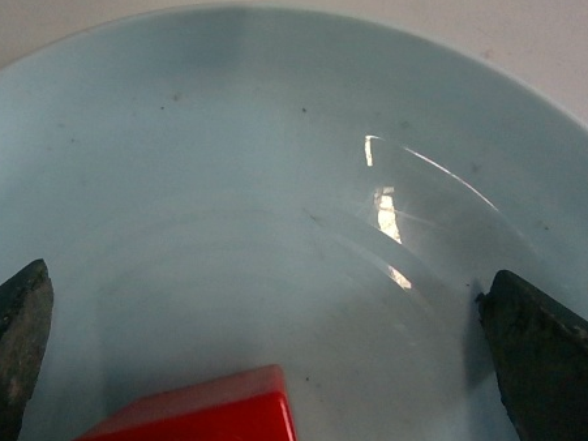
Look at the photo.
Input: How far left or right of the fingertips is the red plastic block at (x=187, y=424) in cm?
Output: Best guess: 1.3 centimeters left.
Input: How far left or right of the fingertips is the light blue round plate at (x=224, y=127) in cm?
Output: Best guess: 0.8 centimeters left.
Input: After a 7 centimeters push forward along its pointing axis, is the end effector still shy of the light blue round plate at (x=224, y=127)?
Output: Nope
Input: In the wrist-mounted camera's picture, how far above or below the tool's aim does the red plastic block at (x=187, y=424) appear in cm?
Output: Roughly 0.3 centimeters down.
